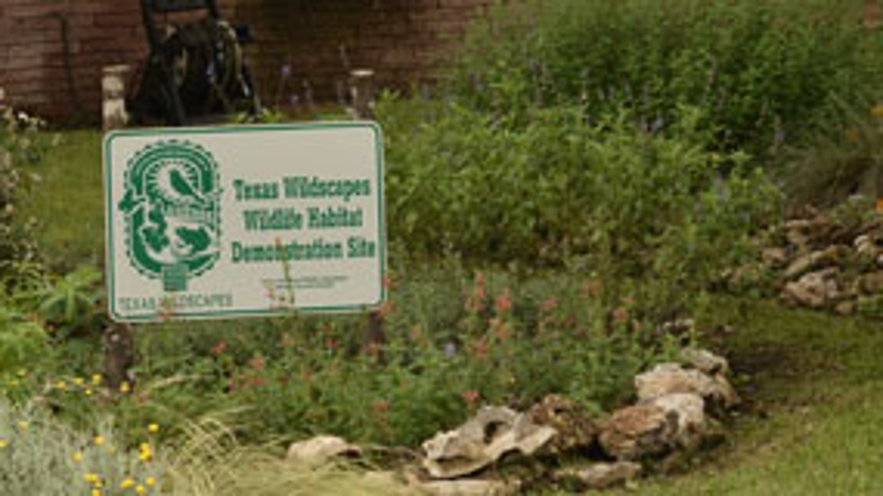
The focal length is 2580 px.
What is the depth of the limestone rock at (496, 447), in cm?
778.9
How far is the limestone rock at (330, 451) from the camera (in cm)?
756.4
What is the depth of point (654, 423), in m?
8.000
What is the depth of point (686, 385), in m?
8.414
